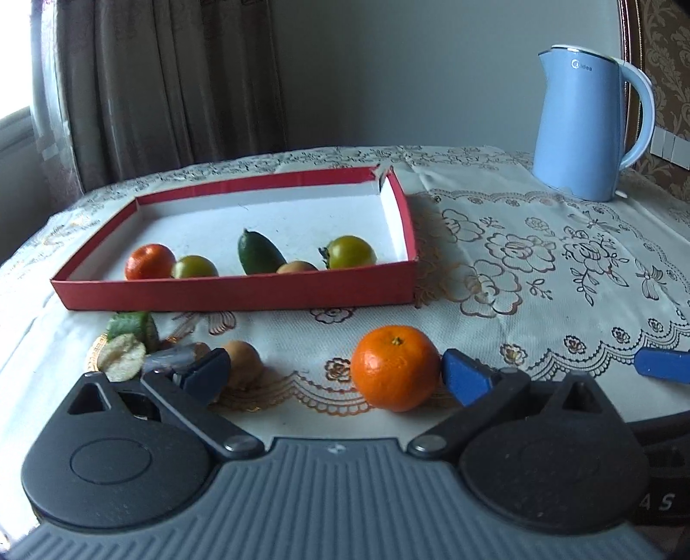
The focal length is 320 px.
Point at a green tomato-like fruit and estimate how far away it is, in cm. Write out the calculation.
Location: (349, 252)
Endpoints: (321, 255), (372, 248)
Apparent span = √((372 - 321)² + (255 - 248)²) = 51 px
Actual span ≈ 3.6 cm
Distance = focal length × actual span / apparent span = 320 × 3.6 / 51 = 22.6 cm
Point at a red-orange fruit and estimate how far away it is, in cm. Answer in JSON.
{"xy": [148, 262], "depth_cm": 21.9}
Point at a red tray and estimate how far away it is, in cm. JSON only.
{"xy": [233, 293], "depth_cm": 20.2}
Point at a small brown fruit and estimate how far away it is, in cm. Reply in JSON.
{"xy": [241, 364], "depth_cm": 15.8}
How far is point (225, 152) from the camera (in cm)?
100.4
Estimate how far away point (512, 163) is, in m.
0.47
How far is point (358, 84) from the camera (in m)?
1.01
